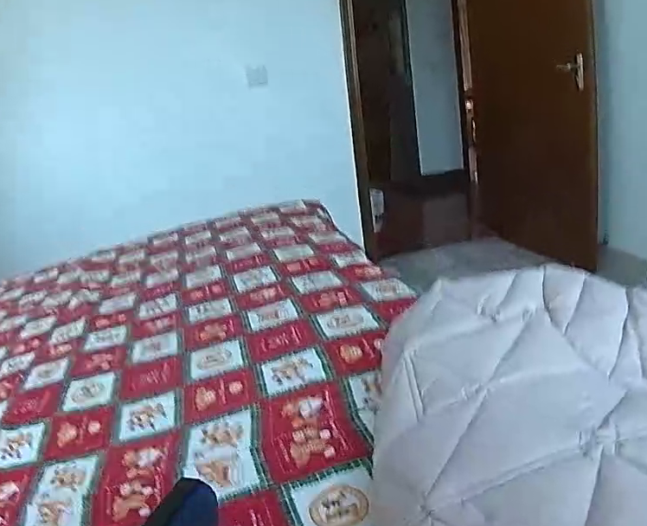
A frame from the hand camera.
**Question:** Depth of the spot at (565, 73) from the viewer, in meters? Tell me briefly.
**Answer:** The spot at (565, 73) has a depth from the camera of 2.11m.

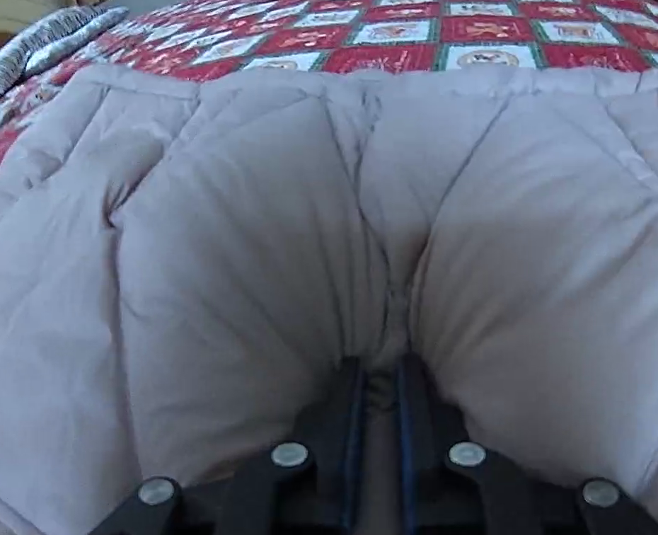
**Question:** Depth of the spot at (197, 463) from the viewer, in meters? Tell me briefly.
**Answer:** The spot at (197, 463) has a depth from the camera of 0.09m.

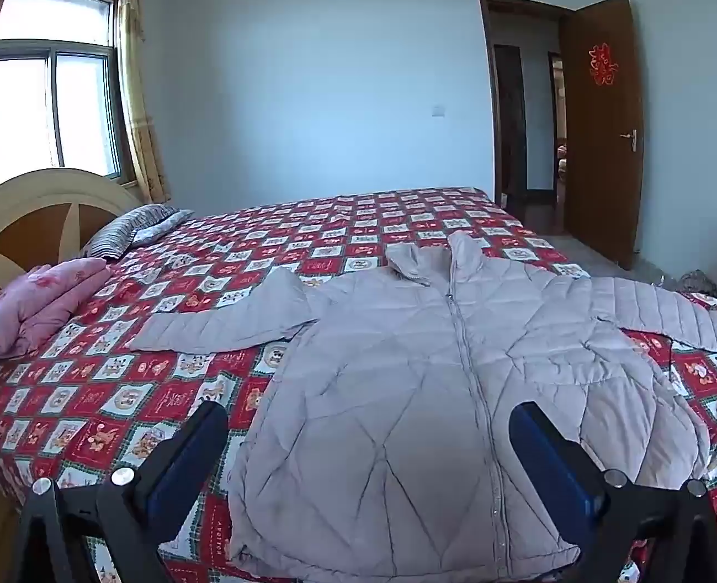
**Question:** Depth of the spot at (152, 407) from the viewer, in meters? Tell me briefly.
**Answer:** The spot at (152, 407) has a depth from the camera of 0.40m.

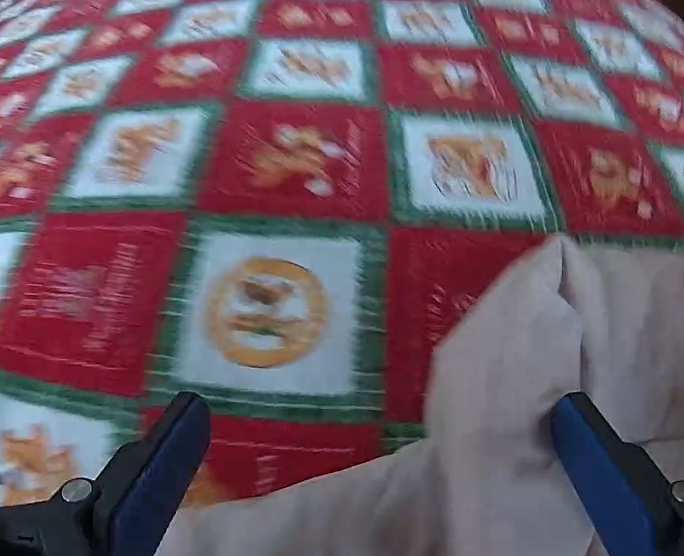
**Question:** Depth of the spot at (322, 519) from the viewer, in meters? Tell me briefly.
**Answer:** The spot at (322, 519) has a depth from the camera of 0.13m.

